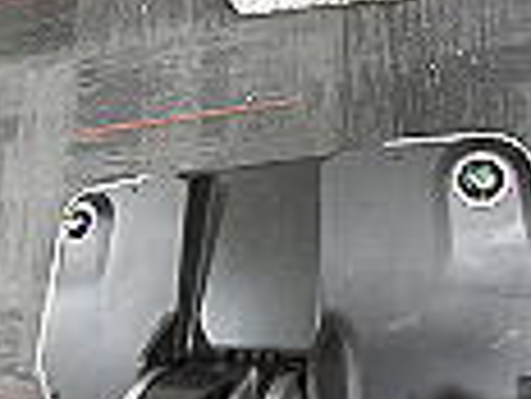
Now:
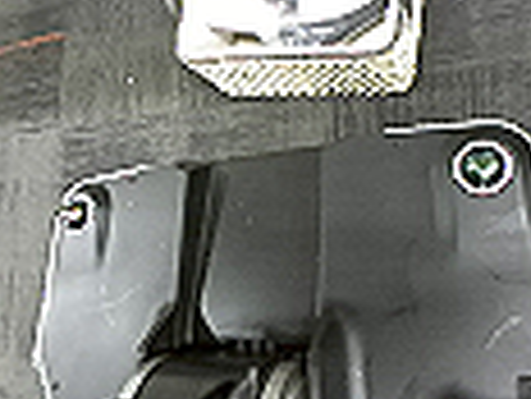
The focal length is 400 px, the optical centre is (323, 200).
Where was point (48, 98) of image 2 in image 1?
[62, 31]
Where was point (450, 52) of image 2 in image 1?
out of view
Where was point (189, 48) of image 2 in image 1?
out of view
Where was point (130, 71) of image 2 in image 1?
out of view
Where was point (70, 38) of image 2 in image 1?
out of view
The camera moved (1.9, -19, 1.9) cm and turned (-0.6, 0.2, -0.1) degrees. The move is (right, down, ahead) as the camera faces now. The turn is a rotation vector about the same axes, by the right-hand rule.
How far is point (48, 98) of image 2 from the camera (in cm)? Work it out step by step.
In image 1: (62, 31)
Lens distortion: small
Corrected for the turn = (62, 31) rotated by (0.6, -0.2, 0.1) degrees = (59, 25)
Parallax in y = 25 - 98 = -73 px
Pixels from centre = 25 - 200 = -175 px
Depth = (focal length * move down - pixels from centre * move ahead) / parallax = (400 * (-19) - (-175) * 1.9) / (-73) = (-7600 - (-332.5)) / (-73) = -7267.5 / (-73) = 99.6 cm
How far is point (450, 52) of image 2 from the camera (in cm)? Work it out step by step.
In image 1: out of view, so can't triangulate
Depth: about 69.4 cm
